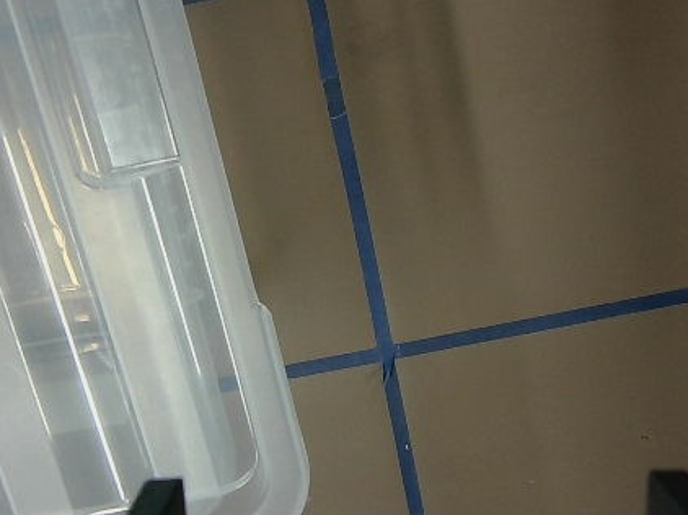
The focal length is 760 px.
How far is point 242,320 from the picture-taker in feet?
1.01

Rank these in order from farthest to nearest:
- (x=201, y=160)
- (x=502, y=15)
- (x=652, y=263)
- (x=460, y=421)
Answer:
(x=460, y=421)
(x=652, y=263)
(x=502, y=15)
(x=201, y=160)

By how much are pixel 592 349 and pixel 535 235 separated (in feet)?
0.29

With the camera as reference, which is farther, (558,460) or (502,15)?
(558,460)

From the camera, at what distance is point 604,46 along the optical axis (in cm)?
43.1

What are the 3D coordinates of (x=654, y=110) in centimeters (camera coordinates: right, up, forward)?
(18.4, 8.7, 44.2)

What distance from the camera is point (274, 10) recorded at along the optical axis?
0.42 metres

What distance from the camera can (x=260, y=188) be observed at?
45.6 cm

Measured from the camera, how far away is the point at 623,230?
46.5cm

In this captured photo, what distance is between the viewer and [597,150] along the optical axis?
44.9 cm

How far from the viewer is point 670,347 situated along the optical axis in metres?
0.49

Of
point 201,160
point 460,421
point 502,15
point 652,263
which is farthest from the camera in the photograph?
point 460,421

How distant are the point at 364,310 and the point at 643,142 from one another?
0.20m

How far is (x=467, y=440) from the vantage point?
1.670ft

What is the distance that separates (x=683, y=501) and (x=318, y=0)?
354 mm

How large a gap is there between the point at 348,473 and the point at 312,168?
0.21m

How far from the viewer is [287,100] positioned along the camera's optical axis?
44.0cm

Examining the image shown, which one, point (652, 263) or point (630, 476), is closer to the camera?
point (652, 263)

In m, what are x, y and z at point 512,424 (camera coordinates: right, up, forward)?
(0.111, -0.110, 0.505)

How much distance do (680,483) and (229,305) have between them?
0.661ft

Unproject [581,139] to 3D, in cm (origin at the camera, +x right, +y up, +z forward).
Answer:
(14.1, 7.0, 44.7)

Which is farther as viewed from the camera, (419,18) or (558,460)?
(558,460)

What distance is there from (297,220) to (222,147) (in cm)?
6.3
